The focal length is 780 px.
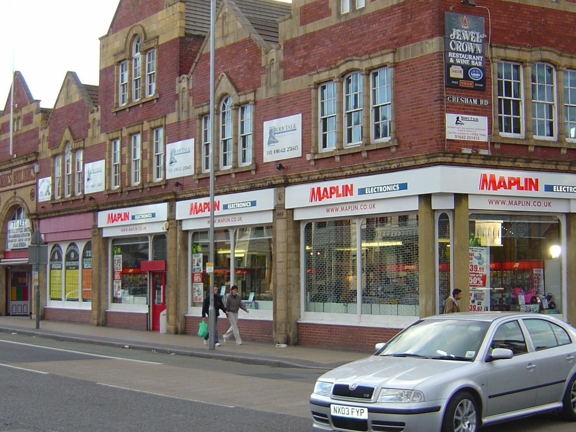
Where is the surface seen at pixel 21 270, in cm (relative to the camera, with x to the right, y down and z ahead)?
(-1439, 294, 4161)

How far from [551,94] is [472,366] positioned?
13926mm

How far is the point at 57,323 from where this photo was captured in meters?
33.9

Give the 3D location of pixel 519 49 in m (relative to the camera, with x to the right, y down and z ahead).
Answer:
(5.90, -4.25, 20.37)

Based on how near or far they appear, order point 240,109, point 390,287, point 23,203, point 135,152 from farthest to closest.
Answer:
1. point 23,203
2. point 135,152
3. point 240,109
4. point 390,287

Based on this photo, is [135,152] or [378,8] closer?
[378,8]

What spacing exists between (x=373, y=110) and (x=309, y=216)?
362 cm

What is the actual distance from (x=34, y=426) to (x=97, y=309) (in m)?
22.5

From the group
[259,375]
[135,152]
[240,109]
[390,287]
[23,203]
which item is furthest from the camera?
[23,203]

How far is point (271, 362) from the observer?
62.0 feet

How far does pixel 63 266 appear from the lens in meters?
35.7

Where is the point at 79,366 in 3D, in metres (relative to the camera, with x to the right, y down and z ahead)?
(-4.79, 3.47, 17.70)

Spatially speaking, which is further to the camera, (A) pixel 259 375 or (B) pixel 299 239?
(B) pixel 299 239

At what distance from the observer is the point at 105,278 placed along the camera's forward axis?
106 ft

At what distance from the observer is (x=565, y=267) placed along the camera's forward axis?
2068cm

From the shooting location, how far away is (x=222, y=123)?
86.5 feet

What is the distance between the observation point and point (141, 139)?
99.7 feet

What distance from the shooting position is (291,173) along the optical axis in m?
23.0

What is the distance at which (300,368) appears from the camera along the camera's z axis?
1817cm

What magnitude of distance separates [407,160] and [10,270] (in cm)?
2889

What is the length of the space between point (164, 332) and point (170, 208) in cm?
450

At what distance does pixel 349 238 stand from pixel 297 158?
3.09 metres

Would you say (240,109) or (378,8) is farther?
(240,109)
